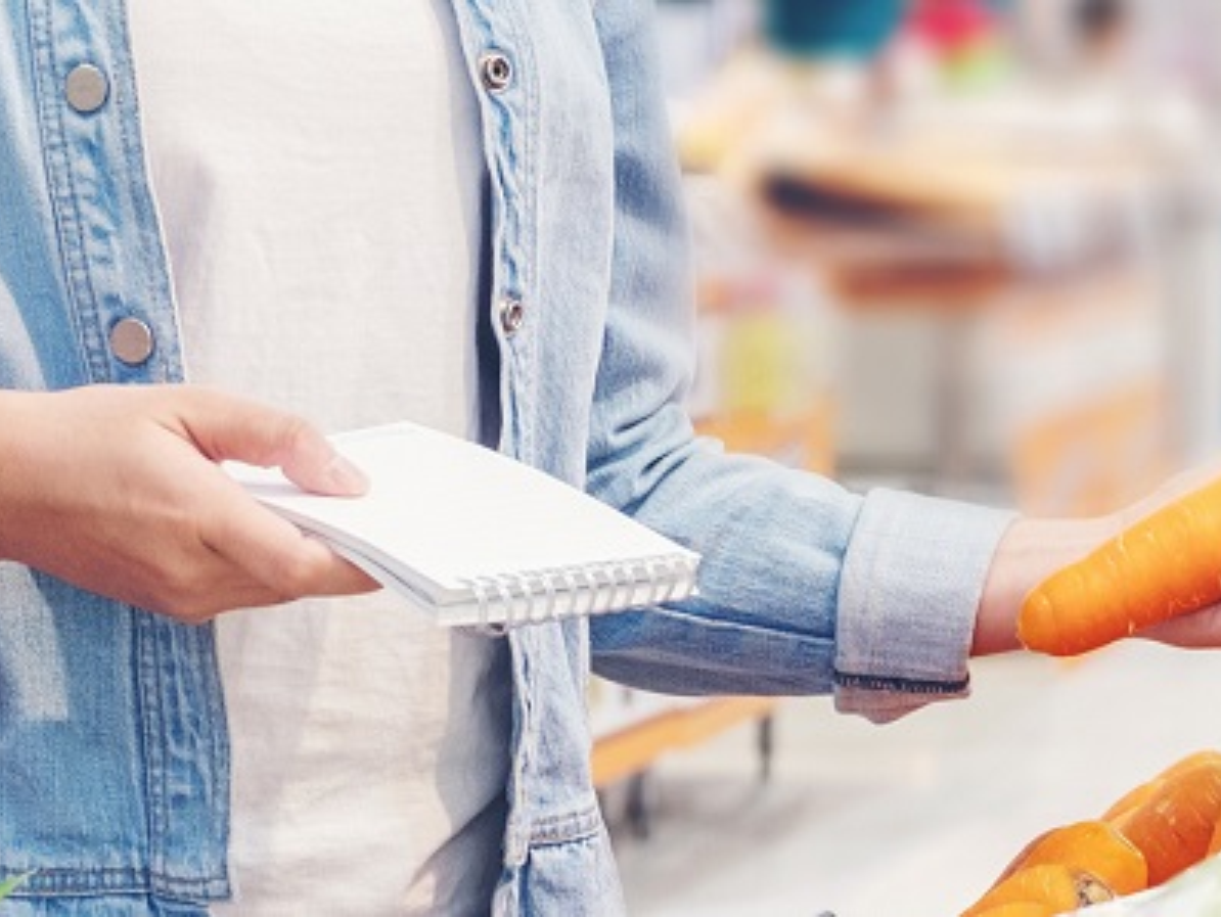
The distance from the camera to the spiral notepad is 1.54 m.
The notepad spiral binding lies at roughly 1.53 m from the camera.
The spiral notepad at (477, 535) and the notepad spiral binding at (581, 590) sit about 0.04 m from each other.
